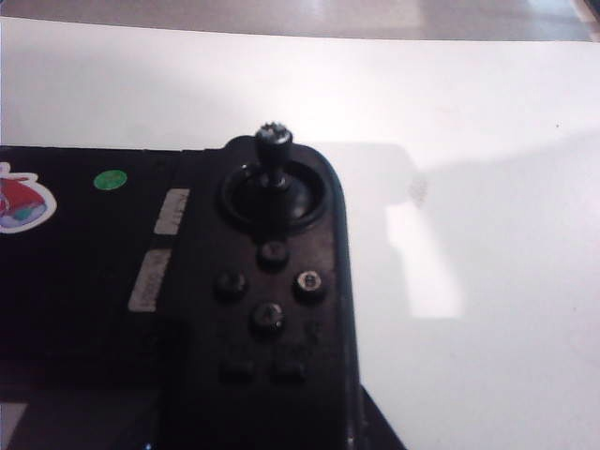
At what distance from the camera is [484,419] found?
12.4 cm

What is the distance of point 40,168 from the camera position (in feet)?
0.423

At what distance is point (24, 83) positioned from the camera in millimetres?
200

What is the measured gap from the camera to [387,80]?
213 mm

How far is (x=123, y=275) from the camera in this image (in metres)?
0.104

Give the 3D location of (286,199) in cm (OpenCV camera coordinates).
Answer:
(-0.4, -0.6, 10.0)

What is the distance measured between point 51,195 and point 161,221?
35 millimetres

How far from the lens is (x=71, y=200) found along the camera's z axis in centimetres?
12.1

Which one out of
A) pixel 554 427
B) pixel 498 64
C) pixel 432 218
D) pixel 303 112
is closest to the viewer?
pixel 554 427

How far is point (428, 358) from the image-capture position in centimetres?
13.3

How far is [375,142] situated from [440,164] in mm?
29

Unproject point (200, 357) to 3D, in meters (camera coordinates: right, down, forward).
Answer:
(-0.019, 0.025, 0.079)

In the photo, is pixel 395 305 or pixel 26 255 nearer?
pixel 26 255

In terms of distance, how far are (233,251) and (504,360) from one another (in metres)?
0.095

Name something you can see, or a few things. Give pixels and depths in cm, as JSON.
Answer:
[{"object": "twin stick", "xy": [273, 145], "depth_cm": 9.3}]

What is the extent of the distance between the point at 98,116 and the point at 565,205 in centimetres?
19.9

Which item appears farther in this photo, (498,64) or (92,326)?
(498,64)

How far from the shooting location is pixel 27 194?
4.77 inches
